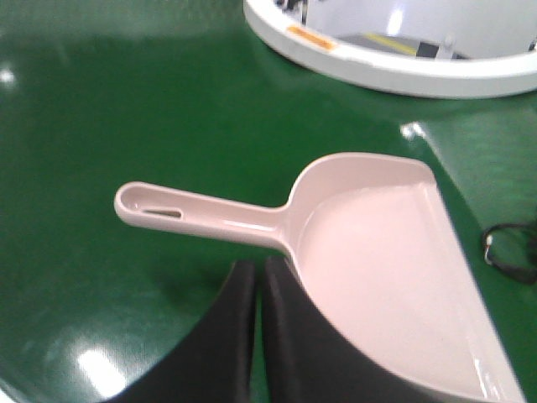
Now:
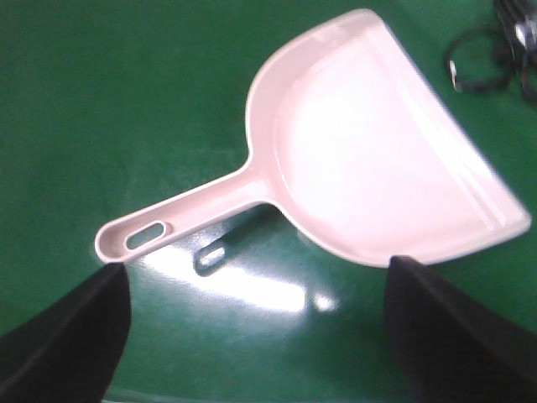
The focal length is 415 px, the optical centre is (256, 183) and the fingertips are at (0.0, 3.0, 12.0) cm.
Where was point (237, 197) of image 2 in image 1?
[255, 230]
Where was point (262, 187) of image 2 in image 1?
[280, 234]
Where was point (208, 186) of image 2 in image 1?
[236, 206]
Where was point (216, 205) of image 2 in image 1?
[232, 224]
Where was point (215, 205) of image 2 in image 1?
[231, 224]
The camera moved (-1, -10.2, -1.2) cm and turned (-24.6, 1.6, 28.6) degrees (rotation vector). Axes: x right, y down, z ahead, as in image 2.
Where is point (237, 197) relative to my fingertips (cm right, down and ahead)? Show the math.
In image 1: (255, 230)
Lens distortion: small
Corrected for the turn = (255, 230) rotated by (24.6, -1.6, -28.6) degrees = (222, 52)
Shift in y = 52 - 197 = -145 px
Pixels from centre = 52 - 183 = -131 px
Depth = (focal length * move down - pixels from centre * move ahead) / shift = (415 * (-10.2) - (-131) * (-1.2)) / (-145) = (-4233 - 157.2) / (-145) = -4390.2 / (-145) = 30.3 cm
Right of the camera = (x - centre x) * depth / focal length = (237 - 256) * 30.3 / 415 = -1.4 cm
Down from the camera = (y - centre y) * depth / focal length = (197 - 183) * 30.3 / 415 = 1.0 cm
Offset = (right, down, depth) - fingertips = (-1.4, 1.0, 30.3) - (0.0, 3.0, 12.0) = (-1.4, -2.0, 18.3) cm
Between the fingers? no
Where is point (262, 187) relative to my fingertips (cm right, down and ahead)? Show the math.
In image 1: (280, 234)
Lens distortion: small
Corrected for the turn = (280, 234) rotated by (24.6, -1.6, -28.6) degrees = (246, 43)
Shift in y = 43 - 187 = -144 px
Pixels from centre = 43 - 183 = -140 px
Depth = (focal length * move down - pixels from centre * move ahead) / shift = (415 * (-10.2) - (-140) * (-1.2)) / (-144) = (-4233 - 168) / (-144) = -4401 / (-144) = 30.6 cm
Right of the camera = (x - centre x) * depth / focal length = (262 - 256) * 30.6 / 415 = 0.4 cm
Down from the camera = (y - centre y) * depth / focal length = (187 - 183) * 30.6 / 415 = 0.3 cm
Offset = (right, down, depth) - fingertips = (0.4, 0.3, 30.6) - (0.0, 3.0, 12.0) = (0.4, -2.7, 18.6) cm
Between the fingers? no
